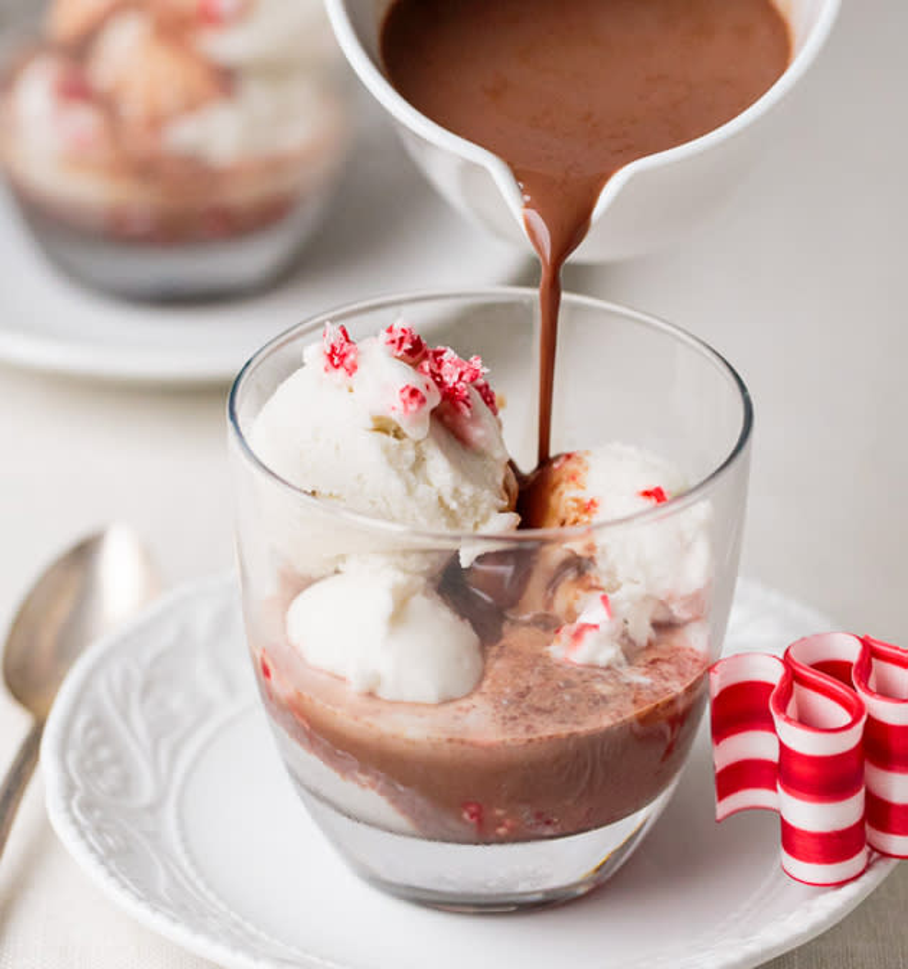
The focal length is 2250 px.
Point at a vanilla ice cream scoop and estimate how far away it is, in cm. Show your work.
Pixel: (392, 434)
Opposite edges: (277, 388), (513, 480)
Span in the image = √((513 - 277)² + (480 - 388)²) = 253 px
Real span ≈ 4.2 cm
Depth = focal length × real span / span in the image = 2250 × 4.2 / 253 = 37.4 cm
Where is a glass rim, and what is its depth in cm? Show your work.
Pixel: (521, 532)
Opposite edges: (227, 407), (750, 433)
Span in the image = √((750 - 227)² + (433 - 407)²) = 524 px
Real span ≈ 8.4 cm
Depth = focal length × real span / span in the image = 2250 × 8.4 / 524 = 36.1 cm
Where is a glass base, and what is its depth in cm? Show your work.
Pixel: (484, 863)
Opposite edges: (343, 857), (623, 863)
Span in the image = √((623 - 343)² + (863 - 857)²) = 280 px
Real span ≈ 4.7 cm
Depth = focal length × real span / span in the image = 2250 × 4.7 / 280 = 37.8 cm
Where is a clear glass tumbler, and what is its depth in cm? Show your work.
Pixel: (519, 591)
Opposite edges: (428, 903), (593, 302)
Span in the image = √((593 - 428)² + (903 - 302)²) = 623 px
Real span ≈ 10.3 cm
Depth = focal length × real span / span in the image = 2250 × 10.3 / 623 = 37.2 cm
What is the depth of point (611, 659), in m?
0.359
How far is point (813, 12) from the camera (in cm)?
38.6
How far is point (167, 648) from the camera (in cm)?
45.3
